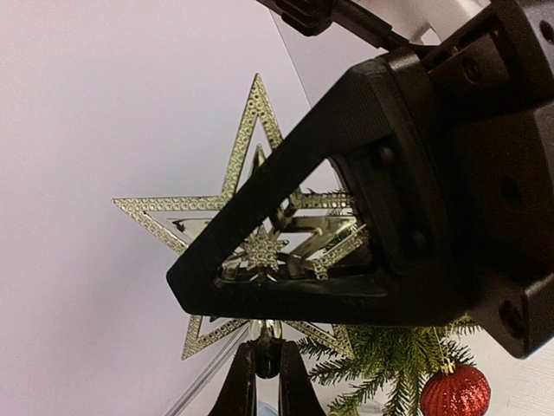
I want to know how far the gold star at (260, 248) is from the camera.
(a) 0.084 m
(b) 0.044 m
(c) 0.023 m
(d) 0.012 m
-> a
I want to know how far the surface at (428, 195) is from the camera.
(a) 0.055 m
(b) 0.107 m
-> a
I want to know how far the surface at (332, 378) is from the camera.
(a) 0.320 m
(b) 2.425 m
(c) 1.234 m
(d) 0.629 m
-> a
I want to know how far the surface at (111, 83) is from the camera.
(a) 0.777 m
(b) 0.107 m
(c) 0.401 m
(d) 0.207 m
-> c
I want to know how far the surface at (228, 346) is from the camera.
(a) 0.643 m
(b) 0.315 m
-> a
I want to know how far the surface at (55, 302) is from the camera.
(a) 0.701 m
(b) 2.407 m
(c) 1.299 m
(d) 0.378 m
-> d
